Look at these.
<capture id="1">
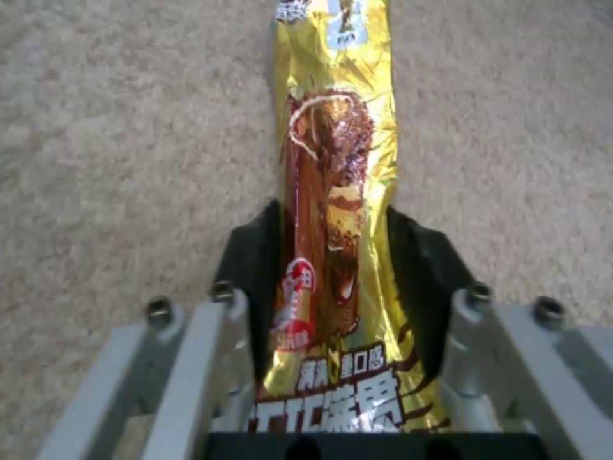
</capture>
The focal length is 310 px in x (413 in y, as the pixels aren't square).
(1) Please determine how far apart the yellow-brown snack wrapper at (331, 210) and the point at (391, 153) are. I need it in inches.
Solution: 1.4 inches
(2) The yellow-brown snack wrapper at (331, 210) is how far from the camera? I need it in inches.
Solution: 4.8 inches
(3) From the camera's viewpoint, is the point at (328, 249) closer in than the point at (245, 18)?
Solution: yes
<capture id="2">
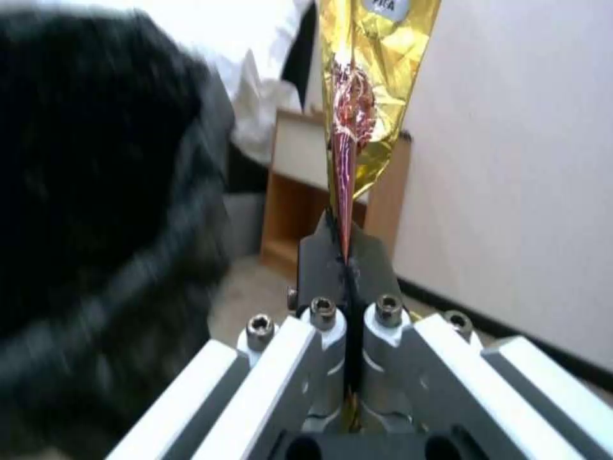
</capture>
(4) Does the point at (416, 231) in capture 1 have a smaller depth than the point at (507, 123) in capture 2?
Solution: yes
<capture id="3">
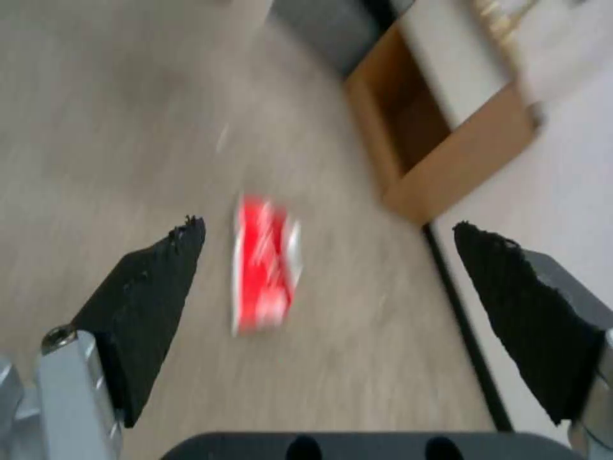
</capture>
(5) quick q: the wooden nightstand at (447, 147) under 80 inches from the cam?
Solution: yes
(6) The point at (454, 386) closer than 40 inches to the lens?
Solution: yes
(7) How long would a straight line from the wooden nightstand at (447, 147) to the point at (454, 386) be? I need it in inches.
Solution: 20.1 inches
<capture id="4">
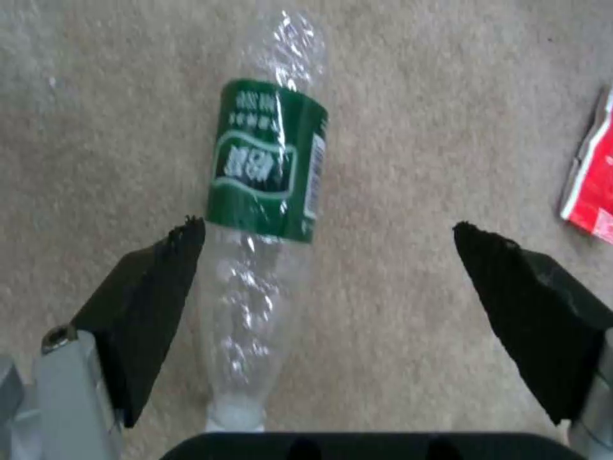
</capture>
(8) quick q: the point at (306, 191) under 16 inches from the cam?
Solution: yes
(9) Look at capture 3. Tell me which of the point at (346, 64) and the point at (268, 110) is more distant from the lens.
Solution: the point at (346, 64)
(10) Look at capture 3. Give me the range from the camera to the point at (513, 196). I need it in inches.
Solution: 40.2 inches
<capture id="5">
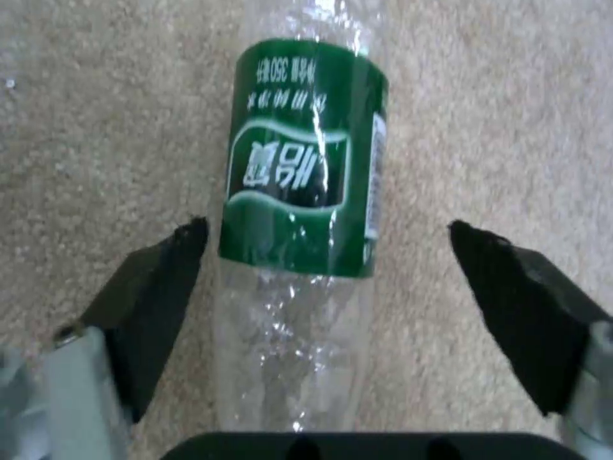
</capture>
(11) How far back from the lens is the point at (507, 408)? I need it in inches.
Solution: 8.1 inches
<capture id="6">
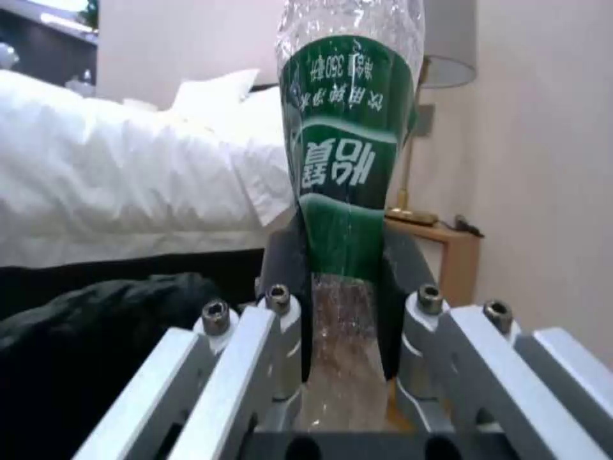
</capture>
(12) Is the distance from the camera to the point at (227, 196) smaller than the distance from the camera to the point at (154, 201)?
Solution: no
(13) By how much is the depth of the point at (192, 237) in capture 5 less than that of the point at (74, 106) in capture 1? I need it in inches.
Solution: 1.6 inches
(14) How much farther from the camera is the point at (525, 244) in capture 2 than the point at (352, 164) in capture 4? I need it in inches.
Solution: 29.9 inches
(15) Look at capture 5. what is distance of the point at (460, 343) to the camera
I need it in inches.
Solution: 7.7 inches
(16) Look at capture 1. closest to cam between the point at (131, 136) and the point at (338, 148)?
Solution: the point at (338, 148)
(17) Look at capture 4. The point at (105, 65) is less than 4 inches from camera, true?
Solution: no
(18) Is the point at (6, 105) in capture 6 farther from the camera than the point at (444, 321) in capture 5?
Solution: yes
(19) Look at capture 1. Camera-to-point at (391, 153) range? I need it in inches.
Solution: 5.2 inches
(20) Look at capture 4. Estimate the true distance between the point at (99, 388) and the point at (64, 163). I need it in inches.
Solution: 6.0 inches
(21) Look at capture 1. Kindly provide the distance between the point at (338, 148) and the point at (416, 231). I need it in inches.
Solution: 1.7 inches
